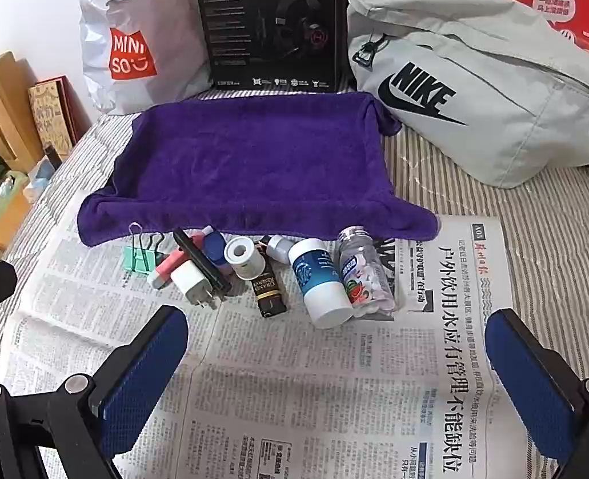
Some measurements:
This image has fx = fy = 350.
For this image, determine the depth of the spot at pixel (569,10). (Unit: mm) 290 millimetres
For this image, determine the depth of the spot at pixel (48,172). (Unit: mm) 713 millimetres
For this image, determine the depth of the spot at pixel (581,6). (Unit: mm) 278 millimetres
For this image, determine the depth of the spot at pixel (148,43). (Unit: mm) 418 millimetres
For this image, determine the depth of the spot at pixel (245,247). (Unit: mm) 314 millimetres
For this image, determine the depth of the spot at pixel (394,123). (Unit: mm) 457 millimetres
